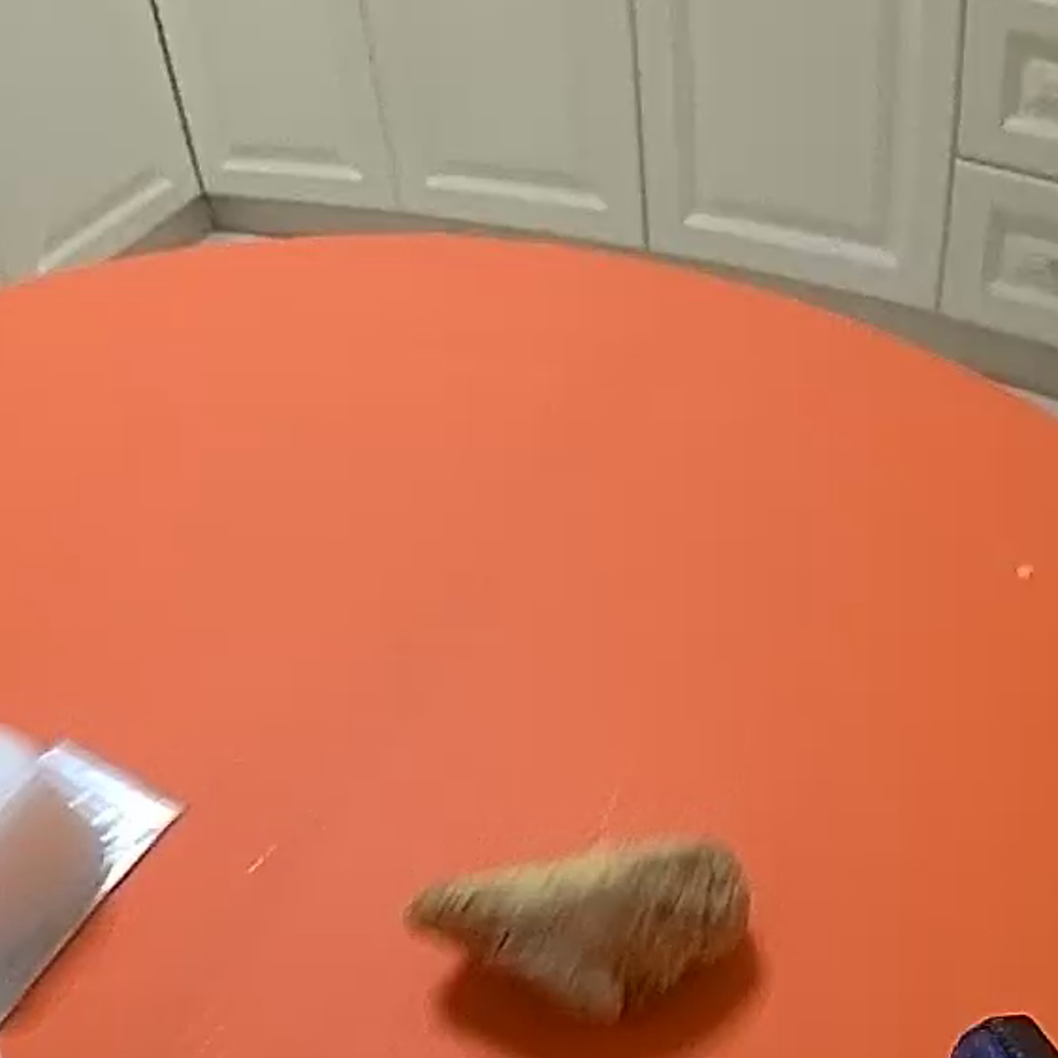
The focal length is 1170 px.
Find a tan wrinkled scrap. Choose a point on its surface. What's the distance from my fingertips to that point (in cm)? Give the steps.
Where the fingertips would meet: pixel (471, 1024), depth: about 12.9 cm
Tan wrinkled scrap: pixel (595, 912), depth: about 13.8 cm
Forward = object depth - fingertip depth = 13.8 - 12.9 = 0.9 cm
Right of the fingertips: about 1.5 cm
Down from the fingertips: about -1.1 cm
Straight-line distance = sqrt(forward^2 + right^2 + down^2) = sqrt(0.9^2 + 1.5^2 + (-1.1)^2) = 2.1 cm
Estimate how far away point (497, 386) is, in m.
0.240
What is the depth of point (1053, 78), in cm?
102.2
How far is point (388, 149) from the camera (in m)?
1.556
